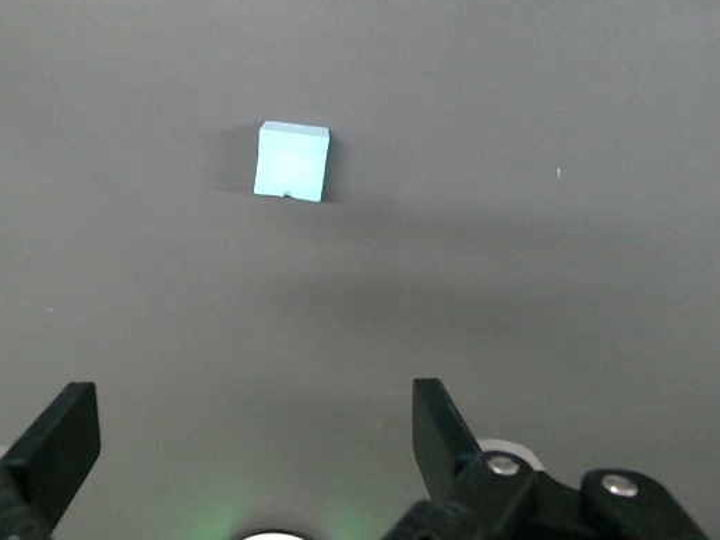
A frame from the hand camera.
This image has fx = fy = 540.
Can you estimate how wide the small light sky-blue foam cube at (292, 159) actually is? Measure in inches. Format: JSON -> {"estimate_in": 2.4}
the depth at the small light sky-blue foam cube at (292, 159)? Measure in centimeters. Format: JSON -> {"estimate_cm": 49.5}
